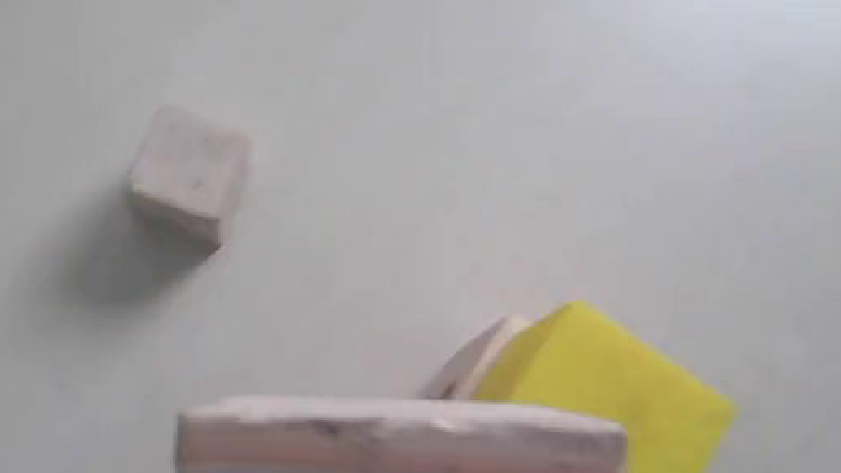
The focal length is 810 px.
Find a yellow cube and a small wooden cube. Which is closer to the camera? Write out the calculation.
Yellow cube: pixel (575, 359), depth ≈ 24.1 cm
Small wooden cube: pixel (189, 167), depth ≈ 33.5 cm
Comparison: 24.1 < 33.5
Answer: yellow cube
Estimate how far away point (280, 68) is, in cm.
39.1
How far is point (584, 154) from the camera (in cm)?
40.8
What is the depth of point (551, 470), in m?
0.086
